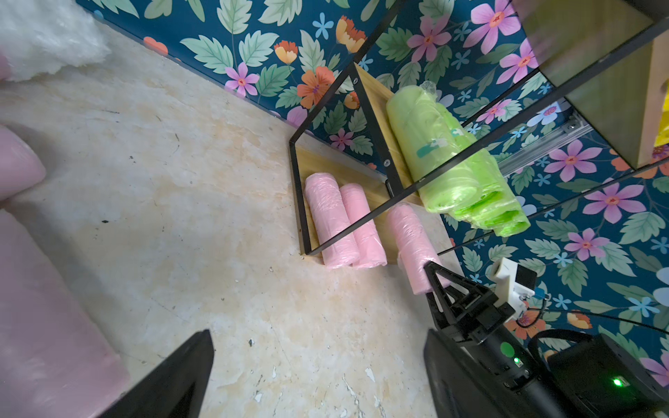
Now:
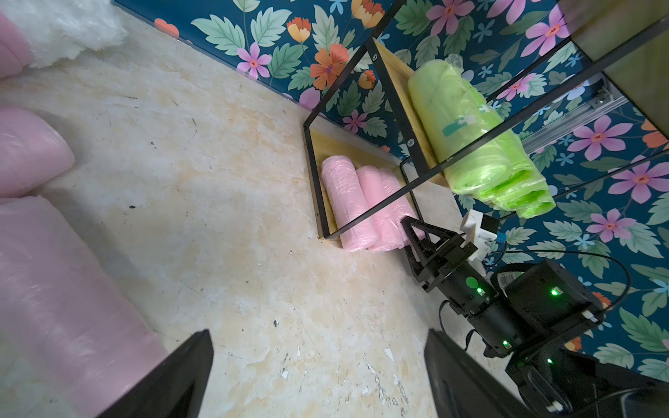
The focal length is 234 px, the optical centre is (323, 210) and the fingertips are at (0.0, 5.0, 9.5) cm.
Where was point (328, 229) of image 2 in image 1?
[310, 245]
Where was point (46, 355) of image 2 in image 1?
out of view
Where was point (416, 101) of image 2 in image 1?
[394, 123]
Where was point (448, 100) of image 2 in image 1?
[422, 124]
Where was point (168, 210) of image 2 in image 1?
[144, 225]
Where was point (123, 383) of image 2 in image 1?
[76, 410]
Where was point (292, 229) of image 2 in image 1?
[273, 245]
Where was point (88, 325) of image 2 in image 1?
[45, 347]
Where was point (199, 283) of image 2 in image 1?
[171, 300]
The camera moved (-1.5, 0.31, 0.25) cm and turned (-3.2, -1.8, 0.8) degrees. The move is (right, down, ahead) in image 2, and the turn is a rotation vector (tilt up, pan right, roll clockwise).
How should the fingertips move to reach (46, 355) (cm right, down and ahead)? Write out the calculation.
In image 1: out of view, so can't triangulate
Depth by eye: about 13.4 cm
Right of the camera: about -15.9 cm
Down from the camera: about 7.8 cm
From the fingertips = (right, down, depth) - fingertips = (-15.9, 7.8, 13.4) - (0.0, 5.0, 9.5) = (-15.9, 2.8, 3.9) cm
If I closed now, would that point be between the fingertips? no
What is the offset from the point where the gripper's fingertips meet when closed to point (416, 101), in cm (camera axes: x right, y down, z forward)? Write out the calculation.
In image 1: (394, 123)
Lens distortion: small
Corrected for the turn = (394, 123) rotated by (3.2, 1.8, -0.8) degrees = (402, 106)
Disparity in x = 402 - 416 = -14 px
Pixels from centre = 402 - 323 = 79 px
Depth = (focal length * move right - pixels from centre * move ahead) / disparity = (234 * (-1.5) - 79 * 0.25) / (-14) = (-351 - 19.75) / (-14) = -370.75 / (-14) = 26.5 cm
Right of the camera: about 10.6 cm
Down from the camera: about -11.6 cm
From the fingertips = (right, down, depth) - fingertips = (10.6, -11.6, 26.5) - (0.0, 5.0, 9.5) = (10.6, -16.6, 17.0) cm
If I closed now, would that point be between the fingertips? no
